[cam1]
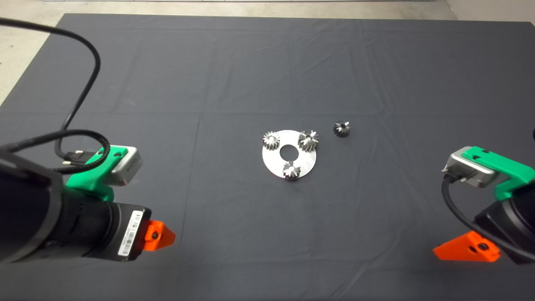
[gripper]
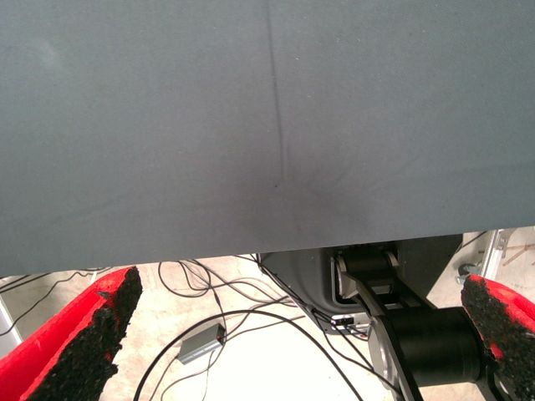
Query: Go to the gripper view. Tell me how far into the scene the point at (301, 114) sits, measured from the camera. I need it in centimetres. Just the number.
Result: 27.0
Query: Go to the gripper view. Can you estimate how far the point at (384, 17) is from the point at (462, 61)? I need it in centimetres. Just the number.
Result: 7.3
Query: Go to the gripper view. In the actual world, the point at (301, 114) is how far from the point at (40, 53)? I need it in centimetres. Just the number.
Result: 20.8
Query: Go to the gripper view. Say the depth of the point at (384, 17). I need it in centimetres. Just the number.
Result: 24.4
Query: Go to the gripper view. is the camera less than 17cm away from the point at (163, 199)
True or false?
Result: false
